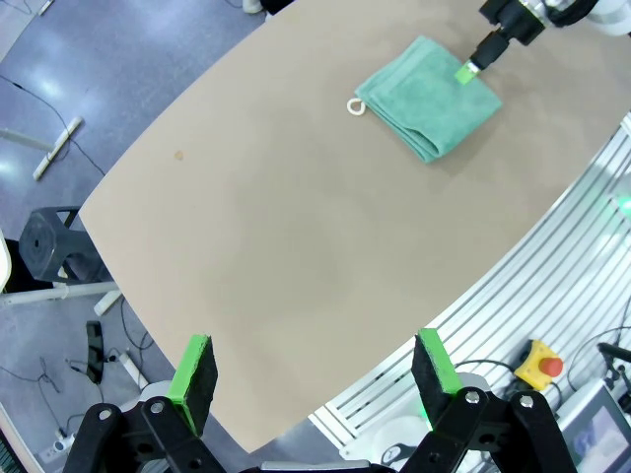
what is distance between point (12,150) and point (588,314)
Options: 80.5 inches | 122.9 inches
Answer: 122.9 inches
Quick one: depth of point (36,111)?
Options: 144.8 inches | 70.7 inches | 16.9 inches | 34.6 inches
Answer: 70.7 inches
Which is nearest the camera out of the towel at (426,98) and point (72,338)?
Options: the towel at (426,98) | point (72,338)
Answer: the towel at (426,98)
How far is point (588,314) from where the picture was taken?
Options: 51.3 inches | 23.9 inches | 110.1 inches | 236.4 inches
Answer: 23.9 inches
what is distance of point (507,153) to the camera
Options: 20.5 inches | 11.2 inches
Answer: 20.5 inches
Which one's nearer, point (56,409) or point (459,78)?
Options: point (56,409) | point (459,78)
Answer: point (459,78)
What is the depth value of point (12,150)?
Options: 105.2 inches | 72.0 inches
Answer: 72.0 inches
